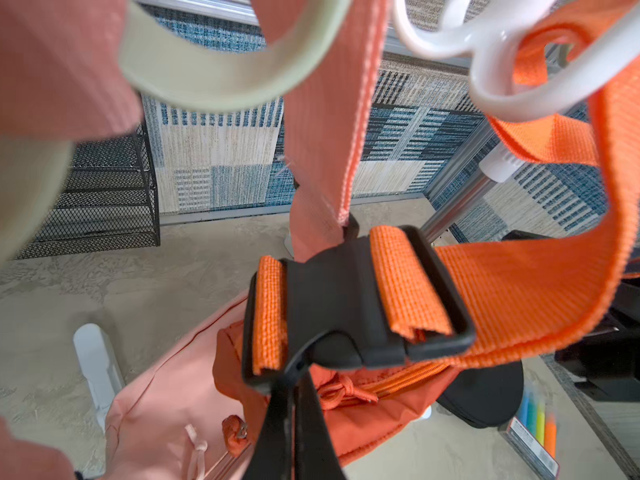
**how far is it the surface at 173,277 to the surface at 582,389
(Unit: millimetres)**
525 millimetres

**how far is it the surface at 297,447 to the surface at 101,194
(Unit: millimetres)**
503 millimetres

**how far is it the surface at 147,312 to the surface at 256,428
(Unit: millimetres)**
370 millimetres

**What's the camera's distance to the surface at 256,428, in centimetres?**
15.4 centimetres

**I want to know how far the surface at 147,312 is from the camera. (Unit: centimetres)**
42.5 centimetres

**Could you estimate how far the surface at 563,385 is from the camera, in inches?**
25.3 inches

